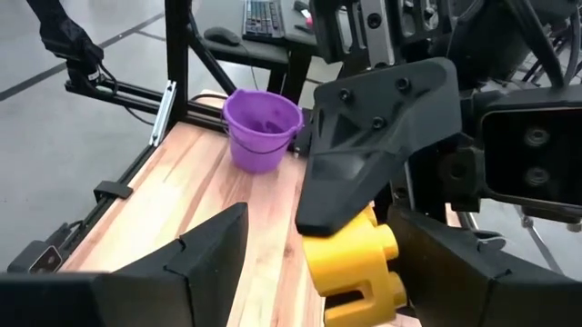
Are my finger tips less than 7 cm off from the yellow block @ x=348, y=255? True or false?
true
